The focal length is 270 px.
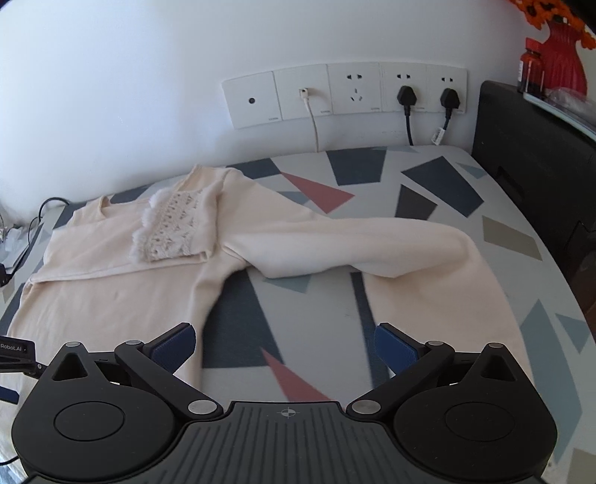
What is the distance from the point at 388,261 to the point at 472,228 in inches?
6.04

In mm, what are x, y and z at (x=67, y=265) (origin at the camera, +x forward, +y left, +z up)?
(340, 339, -10)

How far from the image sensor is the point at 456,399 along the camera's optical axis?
53mm

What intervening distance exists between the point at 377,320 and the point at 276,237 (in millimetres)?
123

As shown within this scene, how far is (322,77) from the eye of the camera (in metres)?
0.377

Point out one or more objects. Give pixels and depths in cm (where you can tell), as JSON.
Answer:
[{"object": "black cabinet", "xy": [532, 167]}, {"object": "red vase", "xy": [562, 63]}, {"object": "cuff", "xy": [174, 227], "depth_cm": 31.7}]

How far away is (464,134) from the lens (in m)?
0.414

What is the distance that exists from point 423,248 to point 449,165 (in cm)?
27.0

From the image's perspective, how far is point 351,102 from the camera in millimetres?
403

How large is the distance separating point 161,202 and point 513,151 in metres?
0.516

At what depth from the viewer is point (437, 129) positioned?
0.419m

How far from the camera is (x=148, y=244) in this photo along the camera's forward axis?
0.299 meters

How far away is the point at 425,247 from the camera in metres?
0.209

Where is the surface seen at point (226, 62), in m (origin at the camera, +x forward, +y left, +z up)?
(0.363, 0.094, 0.318)

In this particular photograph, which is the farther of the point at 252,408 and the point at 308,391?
the point at 308,391

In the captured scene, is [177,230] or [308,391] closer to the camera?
[308,391]

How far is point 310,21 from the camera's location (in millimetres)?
311

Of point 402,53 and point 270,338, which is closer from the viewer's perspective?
point 270,338
